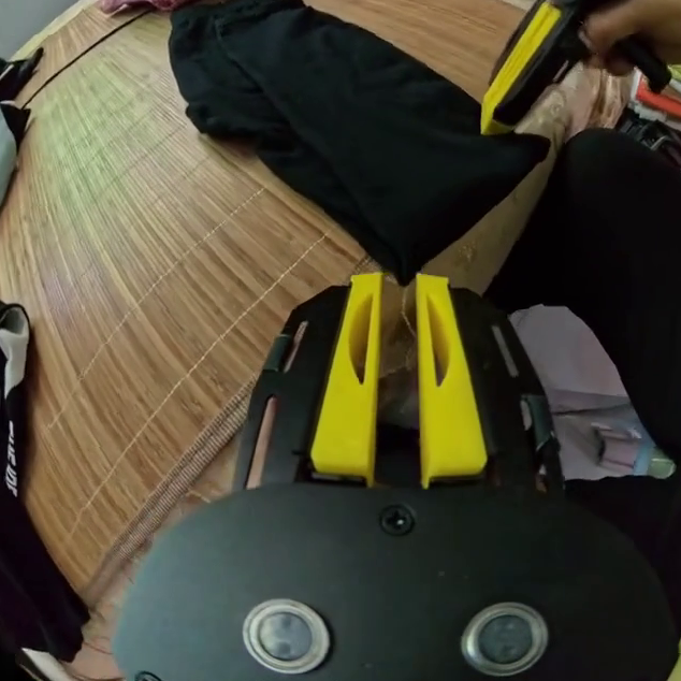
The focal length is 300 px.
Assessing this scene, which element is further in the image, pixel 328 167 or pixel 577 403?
pixel 577 403

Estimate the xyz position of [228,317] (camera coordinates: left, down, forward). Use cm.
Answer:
(7.7, -1.4, 20.3)

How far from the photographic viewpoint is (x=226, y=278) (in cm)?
20.8

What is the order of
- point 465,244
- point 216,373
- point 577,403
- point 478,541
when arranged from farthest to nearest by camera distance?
point 577,403
point 465,244
point 216,373
point 478,541

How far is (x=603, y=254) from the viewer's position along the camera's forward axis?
0.246m

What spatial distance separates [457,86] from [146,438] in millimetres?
414

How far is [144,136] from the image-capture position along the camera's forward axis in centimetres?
24.6

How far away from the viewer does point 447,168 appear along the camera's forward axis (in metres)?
0.197

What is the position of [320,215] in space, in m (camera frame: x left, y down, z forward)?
(0.017, -0.093, 0.216)

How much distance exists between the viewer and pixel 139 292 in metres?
0.210

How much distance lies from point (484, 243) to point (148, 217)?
297 mm

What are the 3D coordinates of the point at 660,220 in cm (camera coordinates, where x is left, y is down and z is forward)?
(-30.9, -10.3, 17.0)

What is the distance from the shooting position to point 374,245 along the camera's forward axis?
201 millimetres

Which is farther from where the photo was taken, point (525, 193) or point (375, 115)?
point (525, 193)

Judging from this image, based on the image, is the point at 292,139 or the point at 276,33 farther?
the point at 276,33

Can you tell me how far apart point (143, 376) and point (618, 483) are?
44.6cm

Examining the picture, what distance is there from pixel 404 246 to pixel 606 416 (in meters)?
0.504

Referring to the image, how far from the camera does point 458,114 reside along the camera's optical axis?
0.697 feet

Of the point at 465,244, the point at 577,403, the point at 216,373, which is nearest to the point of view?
the point at 216,373

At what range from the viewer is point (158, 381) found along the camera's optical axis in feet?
0.643

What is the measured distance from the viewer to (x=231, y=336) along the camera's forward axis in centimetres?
20.0

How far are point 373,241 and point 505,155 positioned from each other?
144mm

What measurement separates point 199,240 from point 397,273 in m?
0.154
